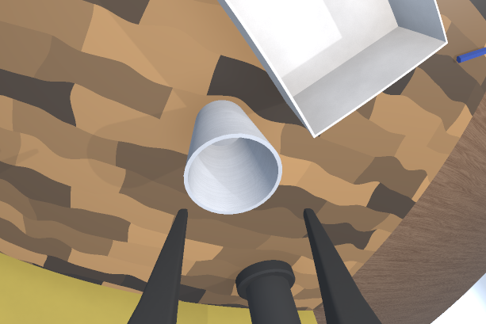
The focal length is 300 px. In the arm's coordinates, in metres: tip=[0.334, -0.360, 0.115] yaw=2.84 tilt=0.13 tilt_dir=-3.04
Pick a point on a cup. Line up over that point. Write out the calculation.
Cup: at (230, 162)
Going straight down, the gripper lands at: (212, 82)
Error right in the image ≈ 0.014 m
Error up in the image ≈ -0.068 m
Image right, in the arm's axes = (cos(yaw), sin(yaw)) = (cos(2.84), sin(2.84)) = (-0.955, 0.297)
Image up, in the arm's axes = (-sin(yaw), cos(yaw)) = (-0.297, -0.955)
Move = error right · image right + error up · image up = 0.014 · (-0.955, 0.297) + (-0.068) · (-0.297, -0.955) = (0.007, 0.069) m
New position = tip + move = (0.334, -0.360) + (0.007, 0.069) = (0.341, -0.291) m
Distance to move = √(0.007² + 0.069²) = 0.069 m
Lined up to begin with (within 0.02 m)? 0.069 ≥ 0.02, so no
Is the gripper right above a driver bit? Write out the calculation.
Driver bit: at (472, 55)
Going straight down, the gripper lands at: (212, 82)
Error right in the image ≈ 0.321 m
Error up in the image ≈ 0.049 m
Image right, in the arm's axes = (cos(yaw), sin(yaw)) = (cos(2.84), sin(2.84)) = (-0.955, 0.297)
Image up, in the arm's axes = (-sin(yaw), cos(yaw)) = (-0.297, -0.955)
Move = error right · image right + error up · image up = 0.321 · (-0.955, 0.297) + 0.049 · (-0.297, -0.955) = (-0.321, 0.049) m
New position = tip + move = (0.334, -0.360) + (-0.321, 0.049) = (0.013, -0.311) m
Distance to move = √((-0.321)² + 0.049²) = 0.325 m
Lined up (within 0.02 m)? 0.325 ≥ 0.02, so no
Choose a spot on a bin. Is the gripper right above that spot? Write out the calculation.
Bin: at (326, 18)
Going straight down, the gripper lands at: (212, 82)
Error right in the image ≈ 0.103 m
Error up in the image ≈ 0.062 m
Image right, in the arm's axes = (cos(yaw), sin(yaw)) = (cos(2.84), sin(2.84)) = (-0.955, 0.297)
Image up, in the arm's axes = (-sin(yaw), cos(yaw)) = (-0.297, -0.955)
Move = error right · image right + error up · image up = 0.103 · (-0.955, 0.297) + 0.062 · (-0.297, -0.955) = (-0.117, -0.029) m
New position = tip + move = (0.334, -0.360) + (-0.117, -0.029) = (0.217, -0.389) m
Distance to move = √((-0.117)² + (-0.029)²) = 0.121 m
Lined up (within 0.02 m)? 0.121 ≥ 0.02, so no
